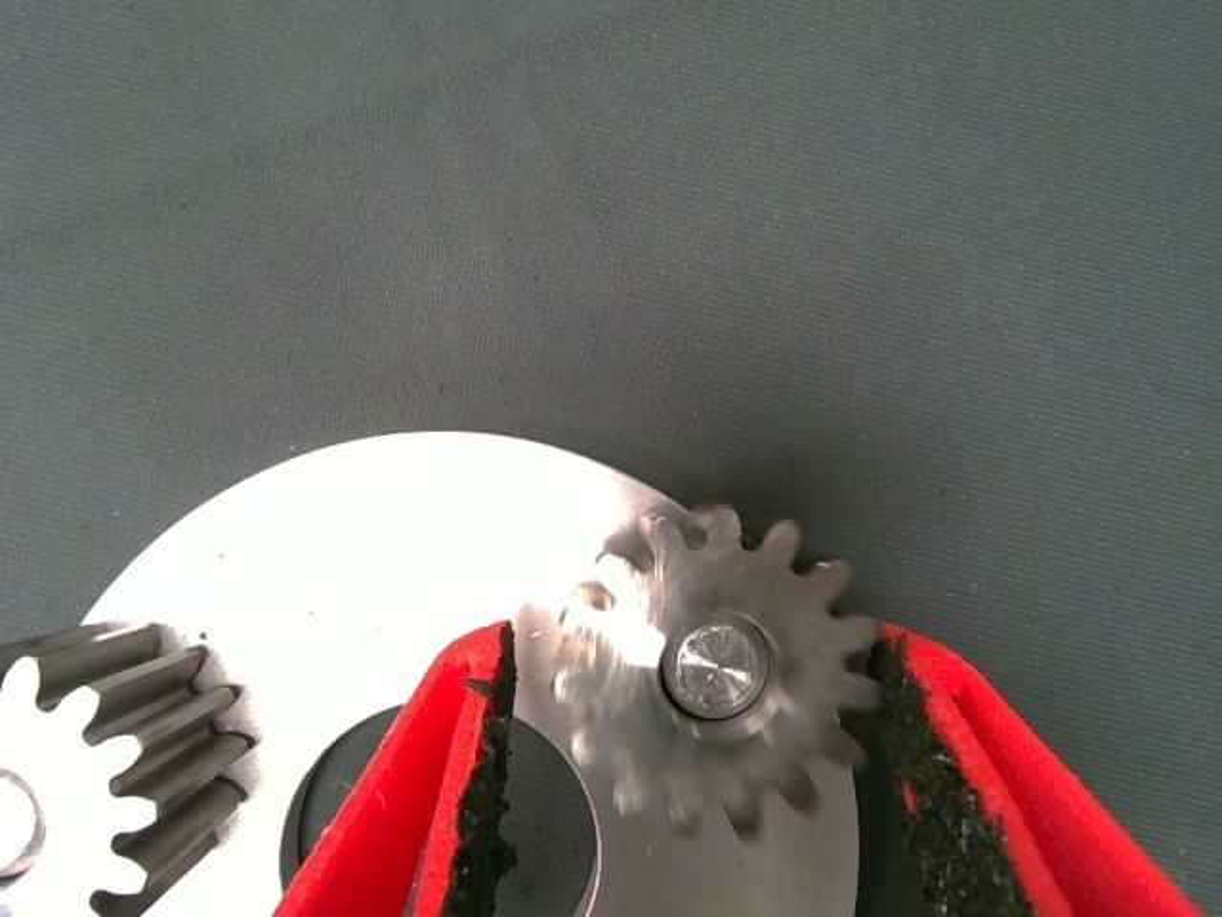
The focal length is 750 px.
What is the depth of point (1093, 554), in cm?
13.6
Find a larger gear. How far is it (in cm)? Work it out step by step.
Pixel: (707, 682)
Edge pixels: (562, 649), (877, 691)
Apparent size = √((877 − 562)² + (691 − 649)²) = 318 px
Actual size ≈ 3.9 cm
Depth = focal length × actual size / apparent size = 750 × 3.9 / 318 = 9.2 cm
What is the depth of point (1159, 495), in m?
0.137
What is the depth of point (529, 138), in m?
0.134
